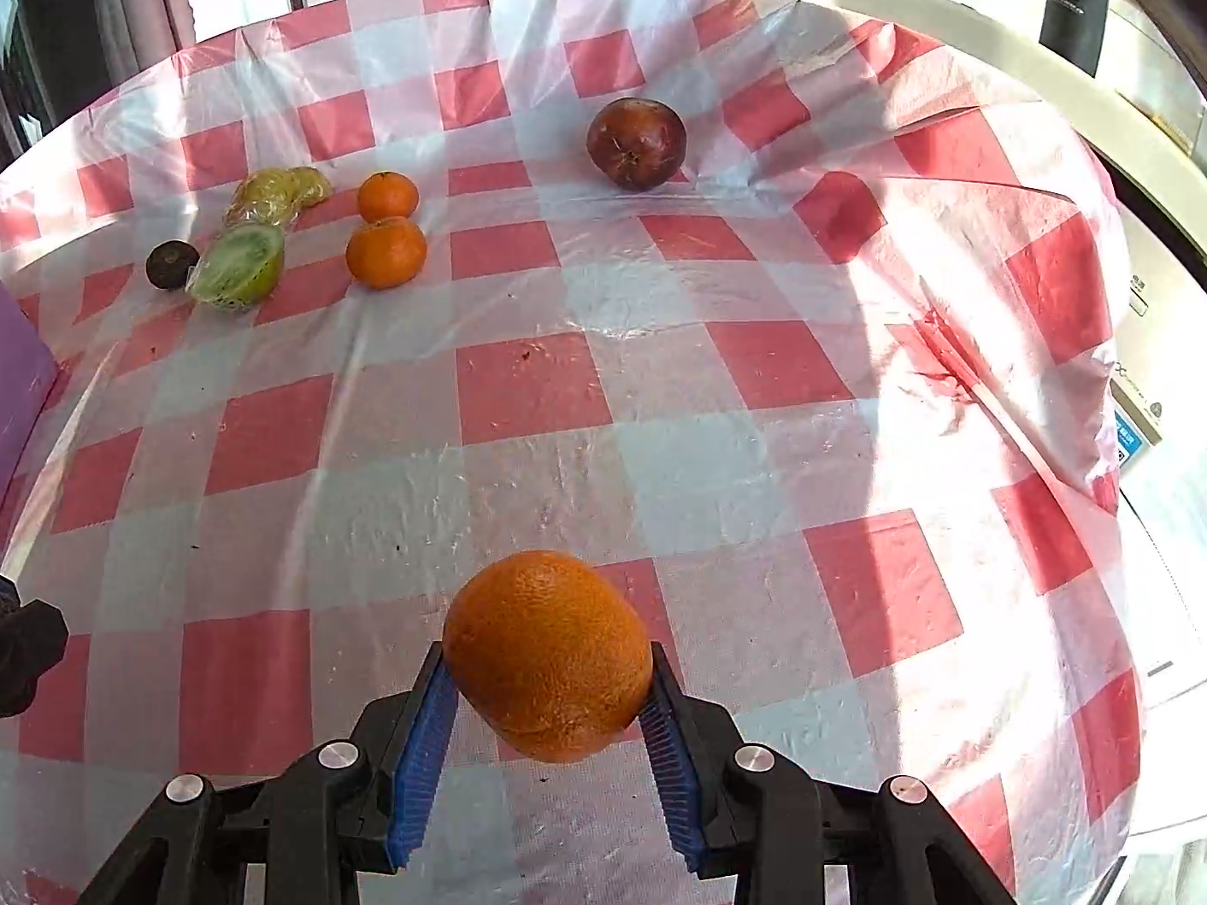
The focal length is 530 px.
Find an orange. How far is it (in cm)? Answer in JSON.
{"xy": [549, 653], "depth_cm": 9.1}
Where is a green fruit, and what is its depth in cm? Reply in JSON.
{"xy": [240, 271], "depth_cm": 22.2}
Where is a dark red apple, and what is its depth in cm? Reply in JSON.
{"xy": [634, 139], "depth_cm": 25.2}
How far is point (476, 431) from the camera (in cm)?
19.4
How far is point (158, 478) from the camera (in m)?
0.19
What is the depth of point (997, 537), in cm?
16.4
